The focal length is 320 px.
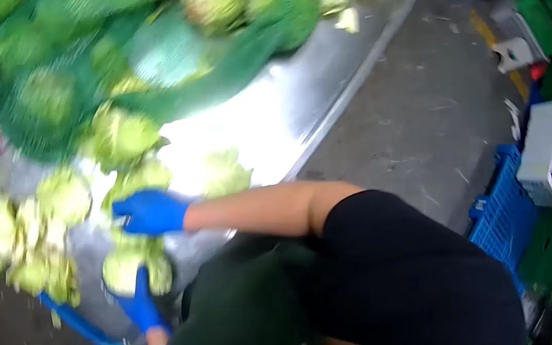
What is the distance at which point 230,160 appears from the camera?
0.624 metres

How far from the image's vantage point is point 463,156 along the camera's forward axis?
177.8 centimetres

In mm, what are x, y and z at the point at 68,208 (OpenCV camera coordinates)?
(-425, 88, 555)

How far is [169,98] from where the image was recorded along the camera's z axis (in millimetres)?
550

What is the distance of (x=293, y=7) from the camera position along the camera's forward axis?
0.520m

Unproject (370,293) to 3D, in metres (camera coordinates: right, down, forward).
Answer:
(0.085, 0.106, 0.254)

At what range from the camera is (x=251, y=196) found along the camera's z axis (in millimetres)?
447

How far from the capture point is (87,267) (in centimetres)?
59.1

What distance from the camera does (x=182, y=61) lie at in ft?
1.960

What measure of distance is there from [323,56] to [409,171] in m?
1.222

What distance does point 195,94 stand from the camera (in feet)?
1.830

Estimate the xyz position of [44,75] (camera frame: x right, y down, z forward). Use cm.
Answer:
(-38.2, -15.5, 40.4)

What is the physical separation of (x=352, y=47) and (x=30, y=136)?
71.5cm

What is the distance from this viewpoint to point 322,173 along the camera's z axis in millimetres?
1592
